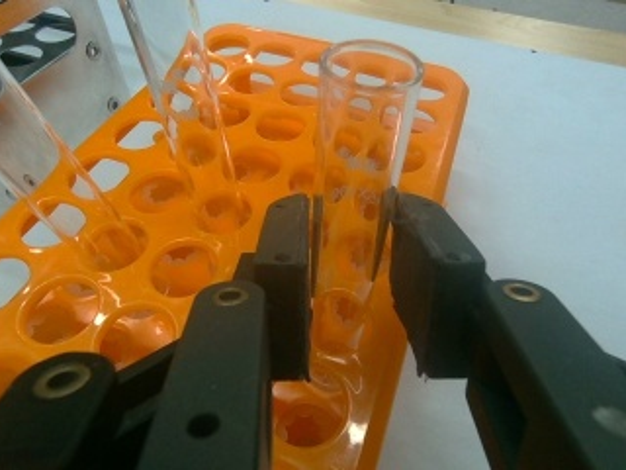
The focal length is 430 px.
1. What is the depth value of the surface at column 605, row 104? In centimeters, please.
25.0
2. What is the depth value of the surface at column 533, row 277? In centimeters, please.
17.6
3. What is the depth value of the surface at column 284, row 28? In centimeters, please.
30.3
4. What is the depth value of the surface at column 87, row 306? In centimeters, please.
11.2
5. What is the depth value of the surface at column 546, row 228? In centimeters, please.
19.3
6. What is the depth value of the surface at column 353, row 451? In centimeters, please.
9.0
